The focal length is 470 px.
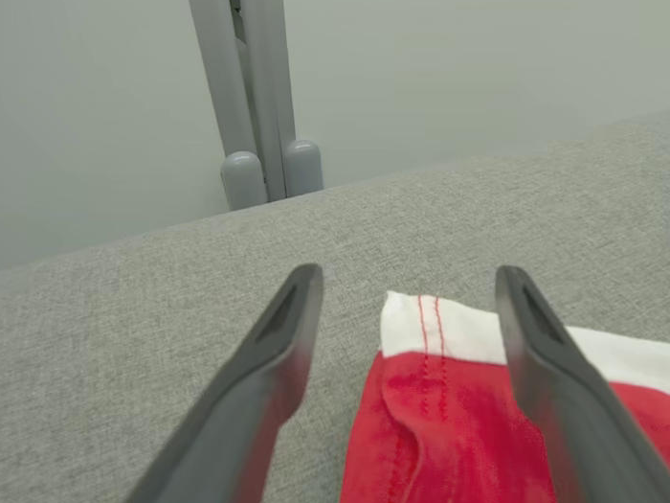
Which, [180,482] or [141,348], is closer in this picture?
[180,482]

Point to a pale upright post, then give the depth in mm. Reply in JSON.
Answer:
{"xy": [259, 68], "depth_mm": 467}

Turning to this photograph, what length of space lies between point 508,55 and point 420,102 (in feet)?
0.429

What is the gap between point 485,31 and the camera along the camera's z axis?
52.7 cm

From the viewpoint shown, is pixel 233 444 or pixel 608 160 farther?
pixel 608 160

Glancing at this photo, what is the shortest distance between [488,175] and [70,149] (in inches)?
14.97

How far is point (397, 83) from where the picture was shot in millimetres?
529

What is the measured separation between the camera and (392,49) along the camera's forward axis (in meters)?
0.500

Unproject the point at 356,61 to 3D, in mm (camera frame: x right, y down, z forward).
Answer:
(24, -201, 495)

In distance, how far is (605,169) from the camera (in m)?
0.249

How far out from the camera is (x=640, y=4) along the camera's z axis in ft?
1.927

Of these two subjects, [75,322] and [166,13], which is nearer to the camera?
[75,322]

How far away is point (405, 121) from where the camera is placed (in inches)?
22.27

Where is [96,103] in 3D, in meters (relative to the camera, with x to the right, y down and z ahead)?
(-0.206, -0.129, 0.430)

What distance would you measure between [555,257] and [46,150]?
1.433 ft

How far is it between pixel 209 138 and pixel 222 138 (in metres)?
0.013

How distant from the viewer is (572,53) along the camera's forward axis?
59.8cm

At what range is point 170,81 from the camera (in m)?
0.442
